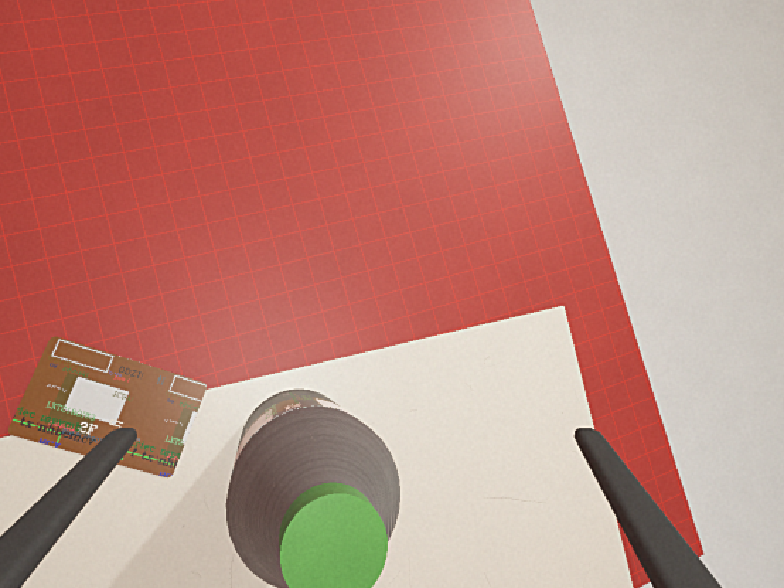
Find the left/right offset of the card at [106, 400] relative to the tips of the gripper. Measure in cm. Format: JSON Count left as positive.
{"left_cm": 14.8}
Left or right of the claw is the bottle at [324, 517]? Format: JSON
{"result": "left"}
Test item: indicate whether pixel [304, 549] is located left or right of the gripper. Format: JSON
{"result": "left"}
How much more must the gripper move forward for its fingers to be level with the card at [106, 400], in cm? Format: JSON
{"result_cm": 14.7}
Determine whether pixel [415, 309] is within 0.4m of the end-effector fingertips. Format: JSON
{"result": true}
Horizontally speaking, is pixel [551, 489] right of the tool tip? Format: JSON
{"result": true}
